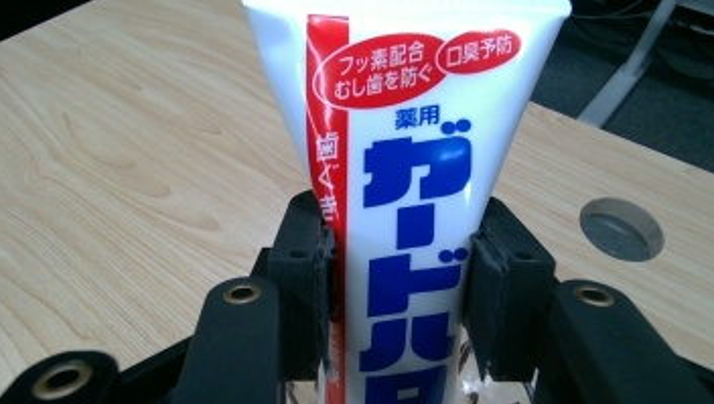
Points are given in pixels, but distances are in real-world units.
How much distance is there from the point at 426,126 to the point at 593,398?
0.159 feet

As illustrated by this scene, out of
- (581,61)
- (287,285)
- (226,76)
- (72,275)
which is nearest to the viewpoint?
(287,285)

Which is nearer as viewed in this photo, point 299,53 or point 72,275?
point 299,53

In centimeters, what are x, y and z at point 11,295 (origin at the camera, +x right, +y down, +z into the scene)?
(-20.2, 5.5, 25.4)

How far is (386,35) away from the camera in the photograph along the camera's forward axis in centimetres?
7.4

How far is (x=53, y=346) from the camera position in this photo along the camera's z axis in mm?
235

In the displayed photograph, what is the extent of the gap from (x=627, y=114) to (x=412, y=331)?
4.734 feet

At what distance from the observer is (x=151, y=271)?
262 mm

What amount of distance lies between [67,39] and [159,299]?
0.320 meters

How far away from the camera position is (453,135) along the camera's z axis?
80mm

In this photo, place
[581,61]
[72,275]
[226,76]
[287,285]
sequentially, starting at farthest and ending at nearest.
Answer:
[581,61] > [226,76] > [72,275] > [287,285]

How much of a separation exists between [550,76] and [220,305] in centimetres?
151.2

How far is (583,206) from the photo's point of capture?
287 millimetres

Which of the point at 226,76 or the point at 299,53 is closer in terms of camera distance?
the point at 299,53

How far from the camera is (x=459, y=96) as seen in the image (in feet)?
0.257

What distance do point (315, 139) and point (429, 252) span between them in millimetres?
31

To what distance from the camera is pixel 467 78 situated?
0.077 metres

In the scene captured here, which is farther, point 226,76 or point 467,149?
point 226,76

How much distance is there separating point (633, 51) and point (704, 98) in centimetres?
25.6

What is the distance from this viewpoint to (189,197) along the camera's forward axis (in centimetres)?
29.7

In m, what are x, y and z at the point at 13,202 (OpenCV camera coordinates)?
(-0.234, 0.000, 0.298)

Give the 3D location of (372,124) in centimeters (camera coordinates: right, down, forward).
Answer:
(0.3, -1.4, 7.9)

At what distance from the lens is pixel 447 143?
0.081 m
